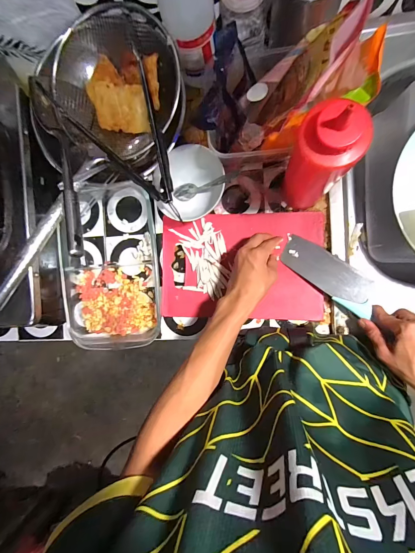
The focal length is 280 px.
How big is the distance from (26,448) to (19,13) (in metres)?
1.729

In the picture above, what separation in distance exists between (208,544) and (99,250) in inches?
18.12

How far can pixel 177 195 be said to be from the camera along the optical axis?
0.487 metres

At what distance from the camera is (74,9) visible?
0.403 metres

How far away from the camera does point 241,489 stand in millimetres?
232

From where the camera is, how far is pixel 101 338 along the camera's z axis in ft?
1.673

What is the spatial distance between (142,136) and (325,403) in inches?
18.05

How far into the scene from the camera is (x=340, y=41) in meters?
0.252

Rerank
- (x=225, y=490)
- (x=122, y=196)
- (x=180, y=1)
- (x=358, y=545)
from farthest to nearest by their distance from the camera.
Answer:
(x=122, y=196)
(x=180, y=1)
(x=225, y=490)
(x=358, y=545)

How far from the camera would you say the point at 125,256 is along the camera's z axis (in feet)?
1.708

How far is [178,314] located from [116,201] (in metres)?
0.241

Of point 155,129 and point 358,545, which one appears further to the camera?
point 155,129

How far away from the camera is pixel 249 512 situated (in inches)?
8.34

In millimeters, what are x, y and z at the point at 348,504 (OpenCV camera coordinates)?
(111, 178, 218)

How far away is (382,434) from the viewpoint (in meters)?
0.281

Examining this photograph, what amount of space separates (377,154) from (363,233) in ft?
0.473

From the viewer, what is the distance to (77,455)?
1.384 meters

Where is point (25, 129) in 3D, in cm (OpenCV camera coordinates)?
(-28.1, -22.7, 42.8)

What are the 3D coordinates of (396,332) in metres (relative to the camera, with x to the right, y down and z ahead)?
(0.251, 0.074, 0.369)

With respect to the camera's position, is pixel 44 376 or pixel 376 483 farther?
pixel 44 376

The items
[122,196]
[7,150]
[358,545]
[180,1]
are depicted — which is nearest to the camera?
[358,545]

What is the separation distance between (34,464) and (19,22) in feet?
5.715
